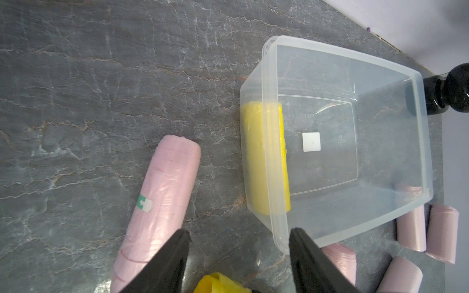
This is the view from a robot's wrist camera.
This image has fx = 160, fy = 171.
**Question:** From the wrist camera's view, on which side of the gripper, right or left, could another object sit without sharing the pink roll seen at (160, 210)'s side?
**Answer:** right

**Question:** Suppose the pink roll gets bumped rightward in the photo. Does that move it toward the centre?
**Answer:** yes

